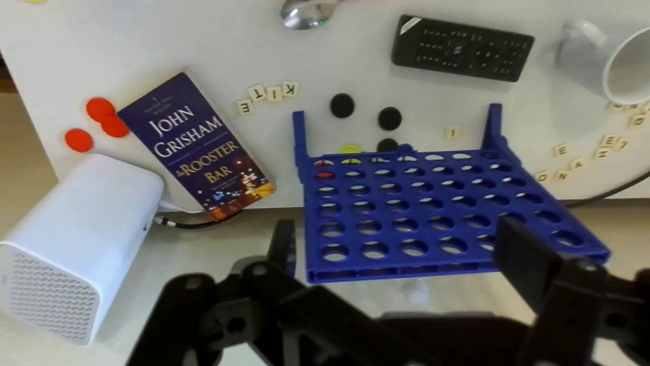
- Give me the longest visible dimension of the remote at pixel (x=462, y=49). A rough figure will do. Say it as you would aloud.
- Six inches
